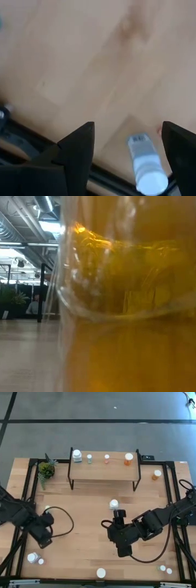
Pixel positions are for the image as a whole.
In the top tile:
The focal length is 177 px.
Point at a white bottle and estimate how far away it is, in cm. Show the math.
Pixel: (145, 166)
Endpoints: (133, 167), (161, 162)
Apparent span = sqrt((161 - 133)^2 + (167 - 162)^2) = 28 px
Real span: about 3.8 cm
Distance = focal length * real span / apparent span = 177 * 3.8 / 28 = 24.0 cm
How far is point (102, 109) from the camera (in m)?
0.273
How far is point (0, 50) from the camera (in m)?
0.235
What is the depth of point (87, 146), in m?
0.087
